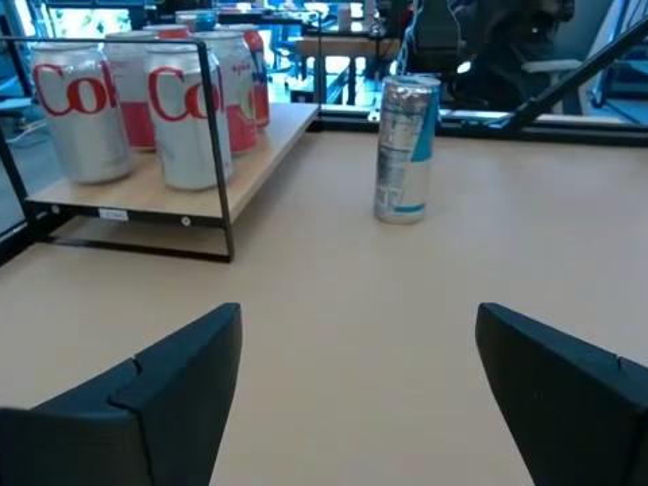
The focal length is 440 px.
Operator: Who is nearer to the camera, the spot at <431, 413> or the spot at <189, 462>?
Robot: spot at <189, 462>
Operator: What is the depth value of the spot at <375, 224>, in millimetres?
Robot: 459
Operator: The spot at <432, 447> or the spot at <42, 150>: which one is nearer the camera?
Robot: spot at <432, 447>
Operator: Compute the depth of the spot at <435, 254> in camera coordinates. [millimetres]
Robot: 409
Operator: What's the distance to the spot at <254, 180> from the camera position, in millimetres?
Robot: 444
